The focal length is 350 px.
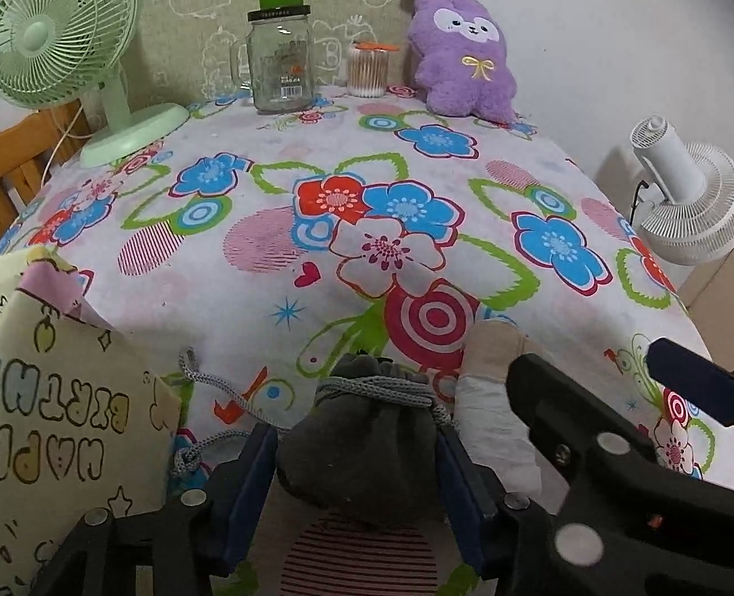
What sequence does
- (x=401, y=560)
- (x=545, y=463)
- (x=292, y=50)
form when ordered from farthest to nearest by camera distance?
(x=292, y=50) → (x=545, y=463) → (x=401, y=560)

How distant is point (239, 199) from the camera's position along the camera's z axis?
9.41 inches

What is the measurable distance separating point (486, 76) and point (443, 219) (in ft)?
0.90

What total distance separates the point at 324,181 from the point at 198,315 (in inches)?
5.67

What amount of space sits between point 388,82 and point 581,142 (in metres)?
0.41

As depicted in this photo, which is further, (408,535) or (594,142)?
(594,142)

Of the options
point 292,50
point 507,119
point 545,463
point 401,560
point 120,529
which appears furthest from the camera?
point 507,119

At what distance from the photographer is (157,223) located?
0.736 feet

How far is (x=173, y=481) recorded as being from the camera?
111 mm

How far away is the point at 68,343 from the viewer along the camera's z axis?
64 mm

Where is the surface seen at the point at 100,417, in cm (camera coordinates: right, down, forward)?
(-7.6, 3.2, 7.3)

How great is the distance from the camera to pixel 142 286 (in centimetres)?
18.1

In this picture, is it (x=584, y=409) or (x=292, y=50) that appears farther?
(x=292, y=50)

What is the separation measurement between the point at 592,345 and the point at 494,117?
1.113ft

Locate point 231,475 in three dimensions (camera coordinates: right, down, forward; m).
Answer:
(-0.036, 0.046, 0.078)

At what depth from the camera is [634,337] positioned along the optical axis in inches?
6.73

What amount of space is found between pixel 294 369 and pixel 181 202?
7.27 inches

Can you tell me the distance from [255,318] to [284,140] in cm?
22.5

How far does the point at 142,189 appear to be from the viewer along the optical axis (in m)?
0.26

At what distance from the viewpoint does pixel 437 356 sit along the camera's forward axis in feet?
0.52

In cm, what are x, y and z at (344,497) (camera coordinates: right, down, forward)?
(-0.6, 5.6, 8.6)

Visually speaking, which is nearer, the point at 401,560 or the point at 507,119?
the point at 401,560

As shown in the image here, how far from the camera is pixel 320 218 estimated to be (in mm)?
223
